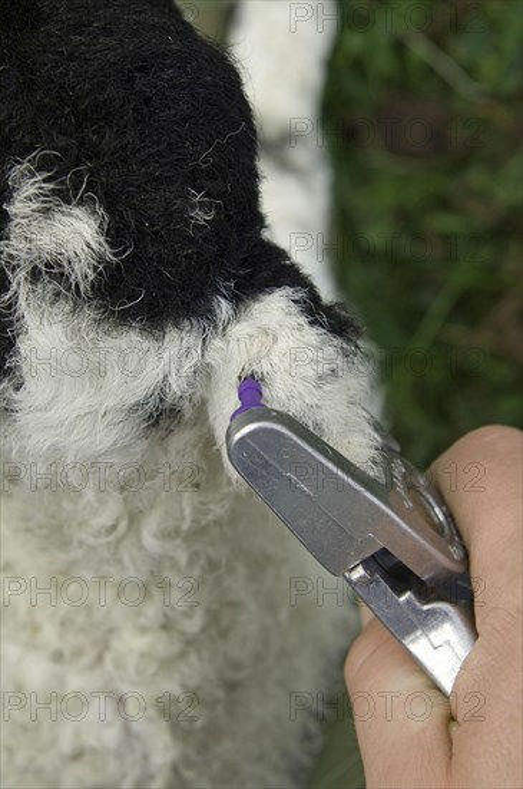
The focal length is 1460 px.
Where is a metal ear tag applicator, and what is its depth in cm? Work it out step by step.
Pixel: (364, 528)
Endpoints: (238, 390), (473, 643)
Size in the image = sqrt((473 - 238)^2 + (643 - 390)^2) = 345 px
Actual size ≈ 9.5 cm
Distance = focal length * actual size / size in the image = 1460 * 9.5 / 345 = 40.2 cm
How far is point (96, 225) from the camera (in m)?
0.36
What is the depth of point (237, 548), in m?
0.45
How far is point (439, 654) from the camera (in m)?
0.43
